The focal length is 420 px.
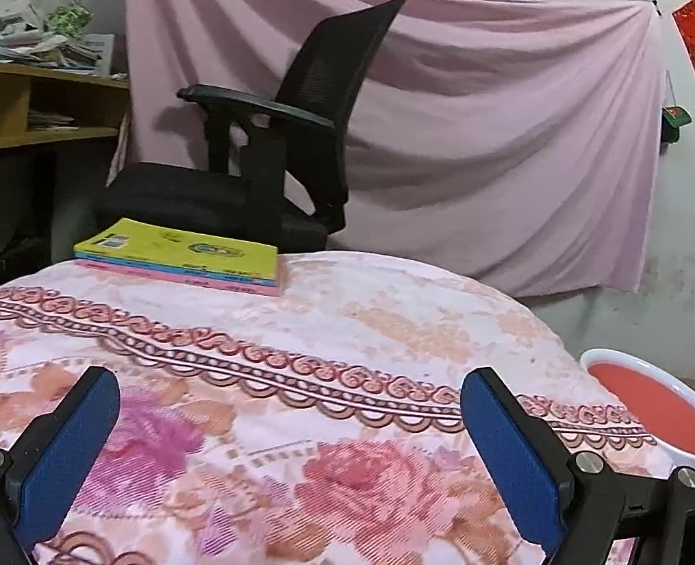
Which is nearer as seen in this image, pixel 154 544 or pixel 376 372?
pixel 154 544

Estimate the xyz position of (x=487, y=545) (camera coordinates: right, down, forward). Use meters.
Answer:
(0.072, 0.126, 0.166)

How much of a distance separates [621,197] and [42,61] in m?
1.849

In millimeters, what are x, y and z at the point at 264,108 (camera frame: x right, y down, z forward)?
(-113, -247, 553)

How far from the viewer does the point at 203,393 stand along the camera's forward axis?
0.753 ft

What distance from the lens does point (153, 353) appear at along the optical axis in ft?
0.814

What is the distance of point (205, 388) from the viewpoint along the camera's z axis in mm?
234

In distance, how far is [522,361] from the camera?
1.223 feet

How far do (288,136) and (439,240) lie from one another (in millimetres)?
780

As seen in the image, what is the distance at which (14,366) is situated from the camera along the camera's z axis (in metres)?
0.186

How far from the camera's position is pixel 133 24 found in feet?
2.899

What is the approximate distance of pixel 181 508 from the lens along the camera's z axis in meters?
0.152

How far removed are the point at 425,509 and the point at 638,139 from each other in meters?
1.599

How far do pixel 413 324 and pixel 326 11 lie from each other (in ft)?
3.216

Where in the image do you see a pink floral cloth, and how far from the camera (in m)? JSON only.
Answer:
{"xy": [255, 338], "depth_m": 0.299}

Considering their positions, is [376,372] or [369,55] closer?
[376,372]

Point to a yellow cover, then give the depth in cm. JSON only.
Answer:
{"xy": [181, 257], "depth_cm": 39.7}

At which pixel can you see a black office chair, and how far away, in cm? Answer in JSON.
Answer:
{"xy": [283, 147], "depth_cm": 60.9}

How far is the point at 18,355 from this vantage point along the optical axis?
19.6 centimetres

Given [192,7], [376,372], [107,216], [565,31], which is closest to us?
[376,372]
